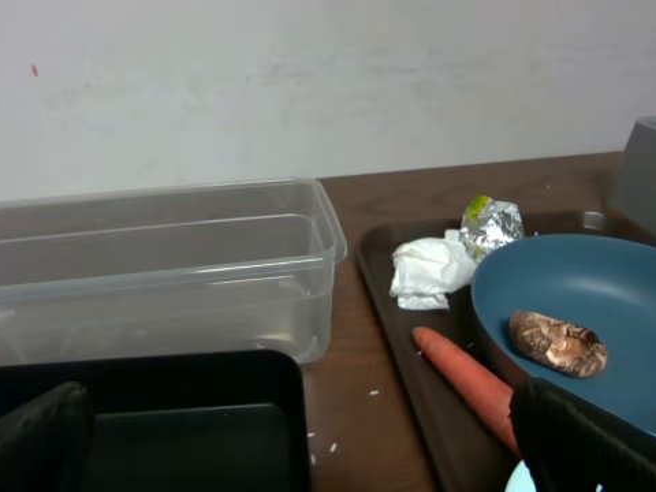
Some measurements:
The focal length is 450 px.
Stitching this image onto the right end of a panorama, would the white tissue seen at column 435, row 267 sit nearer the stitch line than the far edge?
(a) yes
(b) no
b
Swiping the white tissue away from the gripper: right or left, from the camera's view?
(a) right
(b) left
a
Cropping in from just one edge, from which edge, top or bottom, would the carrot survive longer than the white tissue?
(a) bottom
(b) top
b
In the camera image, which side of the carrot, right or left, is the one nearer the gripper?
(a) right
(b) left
b
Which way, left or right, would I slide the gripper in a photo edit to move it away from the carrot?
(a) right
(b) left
b
